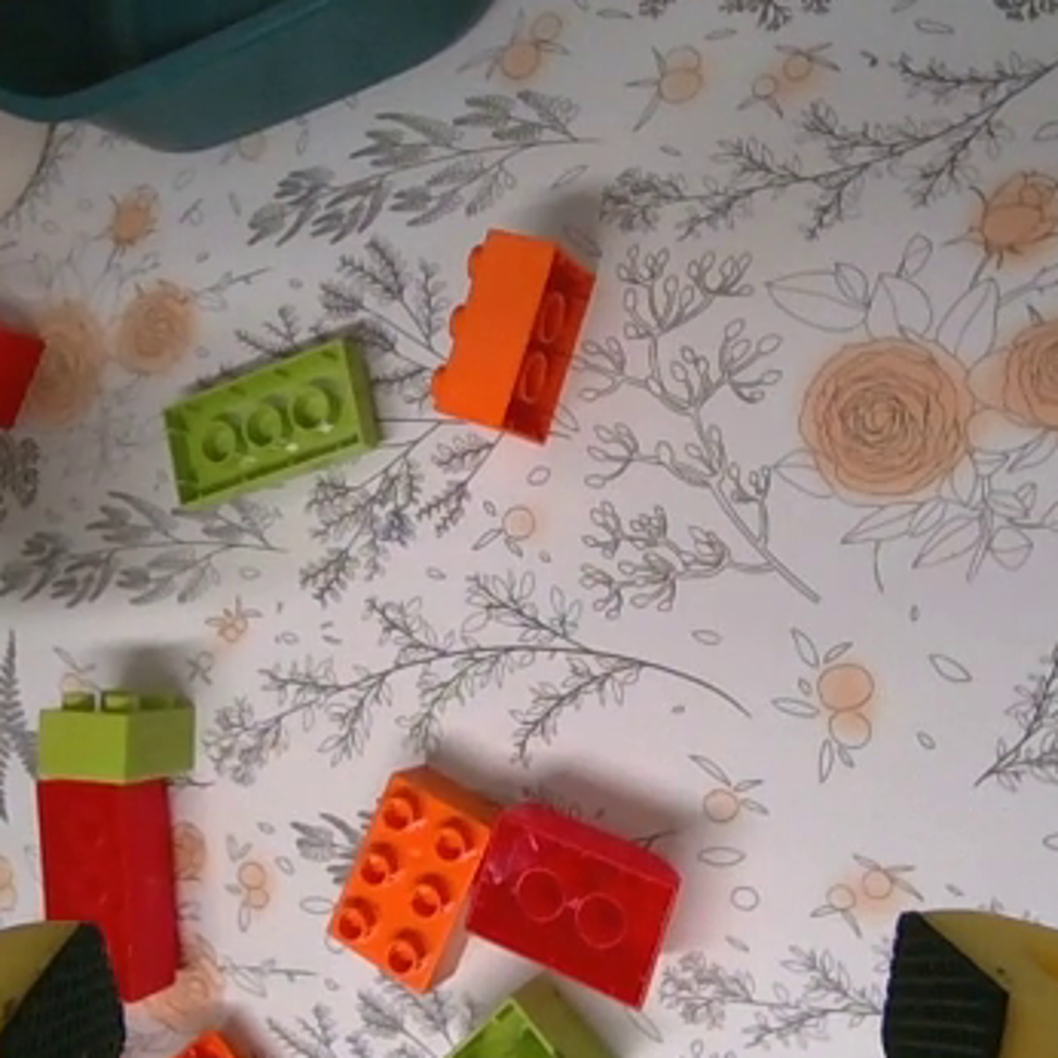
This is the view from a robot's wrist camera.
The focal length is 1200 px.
1. Seen from the wrist camera, is moving the orange brick at [402, 900] toward the small lime-green plastic brick at [123, 738] a move to the right or to the left?
left
2. Looking from the small lime-green plastic brick at [123, 738] in the image, is the green brick at [292, 417] up or down?
up
3. If the small lime-green plastic brick at [123, 738] were picked up and set down at the green brick at [292, 417], which way would it have moved across the image: left or right?
right
4. Picture-wise, does getting the small lime-green plastic brick at [123, 738] to the orange brick at [402, 900] require moving it down or up?
down
5. Can you tell me if the orange brick at [402, 900] is narrow enough for a gripper that opens to 4 cm? Write 1 for yes and 0 for no.
1
6. From this view, does the green brick at [292, 417] appear narrower than 8 cm? Write 1 for yes and 0 for no.
1
7. Would the small lime-green plastic brick at [123, 738] turn out too wide for fingers spreading to 6 cm? Write 1 for yes and 0 for no.
0
